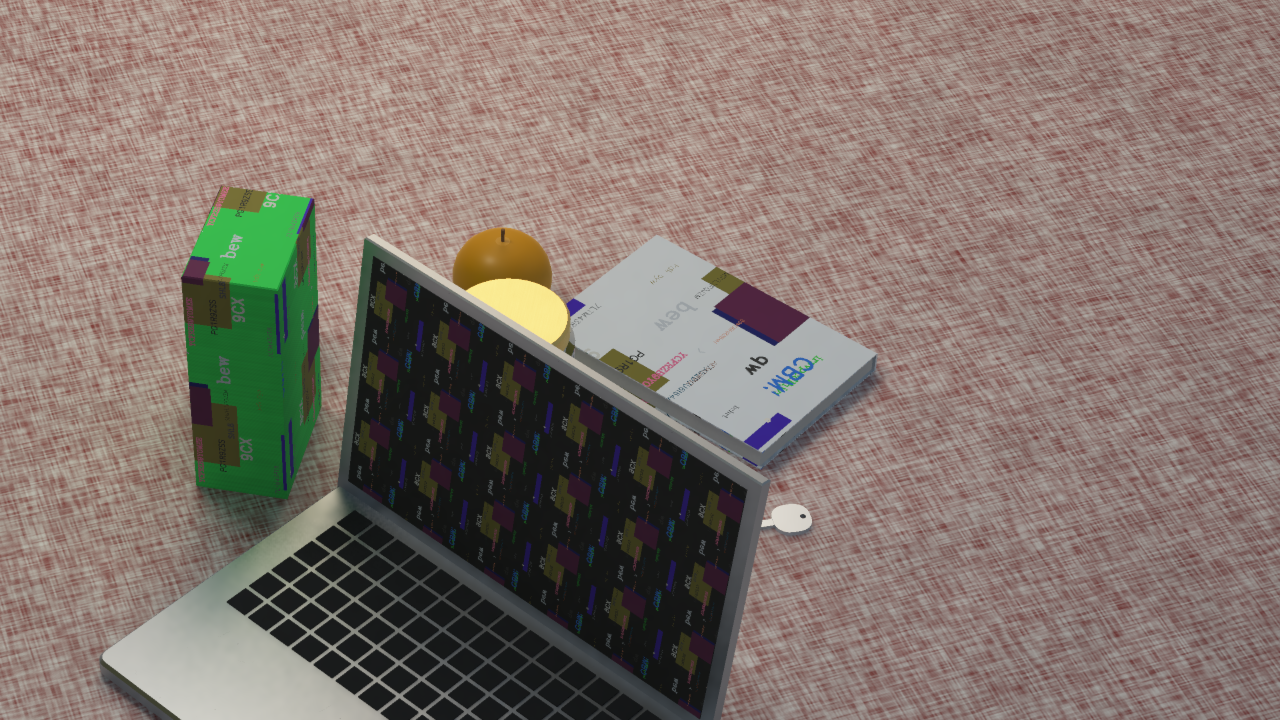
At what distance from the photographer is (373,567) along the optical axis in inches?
76.01

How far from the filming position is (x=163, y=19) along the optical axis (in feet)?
7.799

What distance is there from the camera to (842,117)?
2321 mm

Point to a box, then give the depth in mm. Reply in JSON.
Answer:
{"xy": [253, 341], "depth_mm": 1903}

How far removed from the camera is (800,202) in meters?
2.242

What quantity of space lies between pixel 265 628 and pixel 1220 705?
1.922ft

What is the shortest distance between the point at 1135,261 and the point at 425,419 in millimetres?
584

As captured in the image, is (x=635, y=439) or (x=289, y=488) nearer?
(x=635, y=439)

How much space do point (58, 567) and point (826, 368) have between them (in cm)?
52.7

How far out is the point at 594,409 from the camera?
1798mm

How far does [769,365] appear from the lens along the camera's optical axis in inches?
82.05

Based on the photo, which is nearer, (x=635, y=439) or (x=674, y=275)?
(x=635, y=439)

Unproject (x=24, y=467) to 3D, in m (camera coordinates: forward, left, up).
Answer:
(2.003, 0.399, -0.070)

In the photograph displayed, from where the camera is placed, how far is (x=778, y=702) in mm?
1878

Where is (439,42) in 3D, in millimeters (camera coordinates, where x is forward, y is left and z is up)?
(2370, 154, 243)

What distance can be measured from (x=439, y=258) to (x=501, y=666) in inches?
15.87

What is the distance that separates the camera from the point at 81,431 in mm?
2030

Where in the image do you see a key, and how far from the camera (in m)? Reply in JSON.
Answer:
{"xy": [789, 520], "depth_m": 1.992}

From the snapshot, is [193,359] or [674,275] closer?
[193,359]
